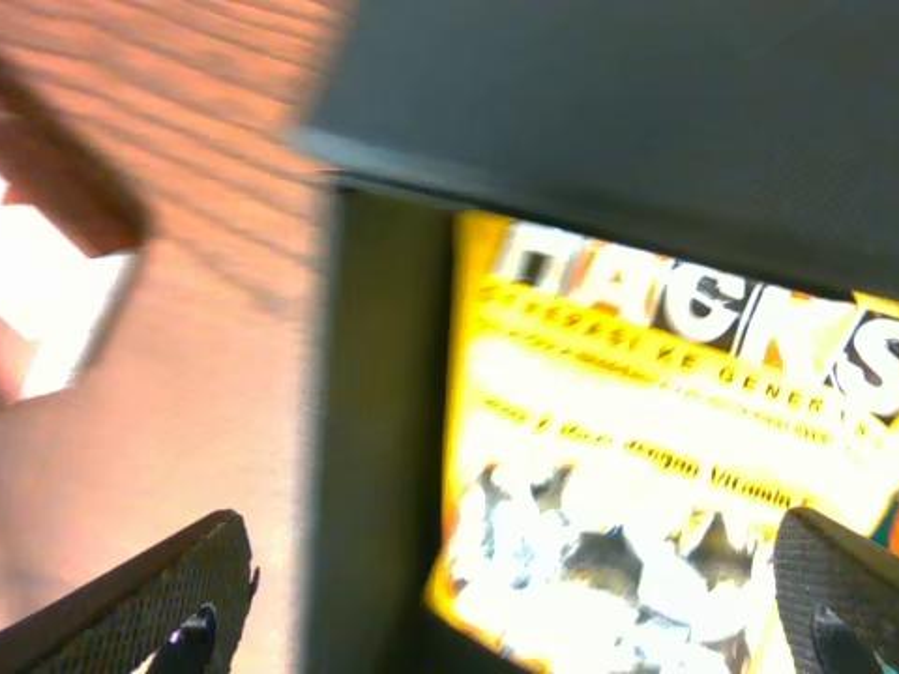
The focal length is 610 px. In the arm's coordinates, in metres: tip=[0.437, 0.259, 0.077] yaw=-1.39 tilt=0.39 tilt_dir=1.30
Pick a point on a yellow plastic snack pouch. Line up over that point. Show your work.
Yellow plastic snack pouch: at (686, 399)
Going straight down, the gripper lands at: (581, 428)
Offset right in the picture ≈ 0.023 m
Offset up in the picture ≈ 0.011 m
Picture right, in the arm's axes = (cos(yaw), sin(yaw)) = (cos(-1.39), sin(-1.39)) = (0.180, -0.984)
Picture up, in the arm's axes = (-sin(yaw), cos(yaw)) = (0.984, 0.180)
Move = offset right · picture right + offset up · picture up = 0.023 · (0.180, -0.984) + 0.011 · (0.984, 0.180) = (0.015, -0.021) m
New position = tip + move = (0.437, 0.259) + (0.015, -0.021) = (0.452, 0.238) m
Distance to move = √(0.015² + (-0.021)²) = 0.026 m
Lined up already (within 0.02 m)? 0.026 ≥ 0.02, so no
